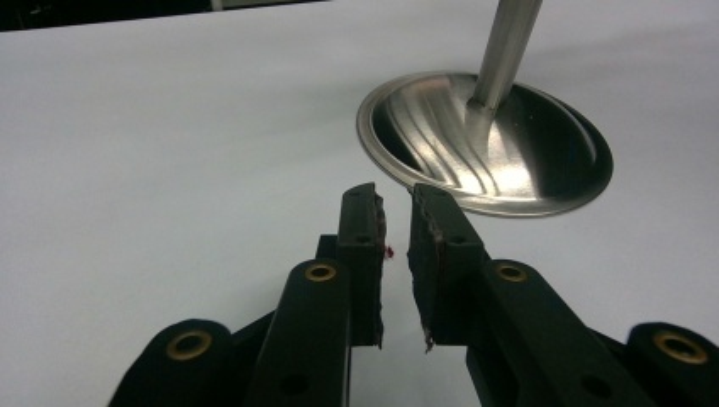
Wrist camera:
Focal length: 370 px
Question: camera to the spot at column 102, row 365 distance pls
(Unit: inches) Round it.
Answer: 5

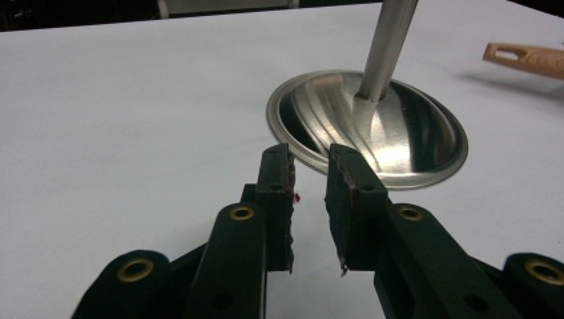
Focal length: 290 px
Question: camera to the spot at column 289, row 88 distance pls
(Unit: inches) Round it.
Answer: 9

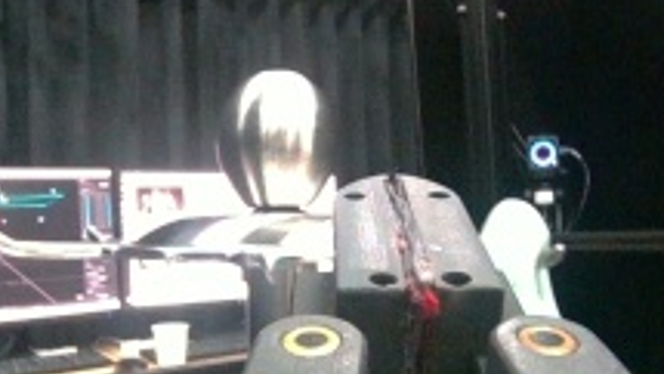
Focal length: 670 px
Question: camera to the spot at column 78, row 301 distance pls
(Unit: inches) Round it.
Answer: 62

